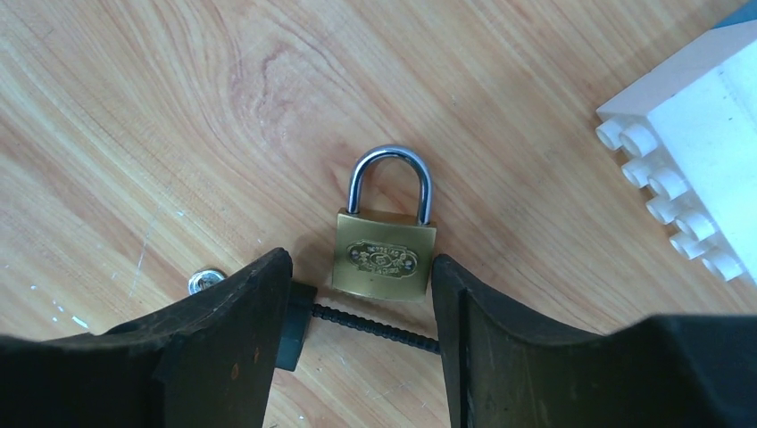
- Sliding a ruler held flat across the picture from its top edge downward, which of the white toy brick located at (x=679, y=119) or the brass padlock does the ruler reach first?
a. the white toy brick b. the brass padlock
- a
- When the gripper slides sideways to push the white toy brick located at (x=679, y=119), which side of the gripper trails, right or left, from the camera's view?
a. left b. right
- a
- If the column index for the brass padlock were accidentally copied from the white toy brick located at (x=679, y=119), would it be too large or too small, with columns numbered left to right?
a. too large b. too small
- a
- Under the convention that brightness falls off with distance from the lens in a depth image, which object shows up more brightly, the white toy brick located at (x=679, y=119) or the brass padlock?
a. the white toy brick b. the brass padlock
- a
